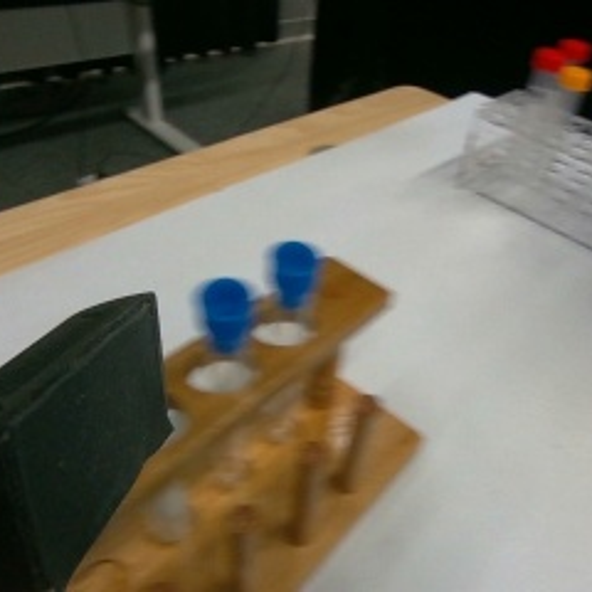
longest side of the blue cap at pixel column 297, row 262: 2.1 centimeters
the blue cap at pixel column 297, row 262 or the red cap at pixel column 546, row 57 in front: the blue cap
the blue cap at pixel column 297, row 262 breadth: 1.3 centimeters
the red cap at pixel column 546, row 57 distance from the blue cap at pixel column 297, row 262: 31.5 centimeters
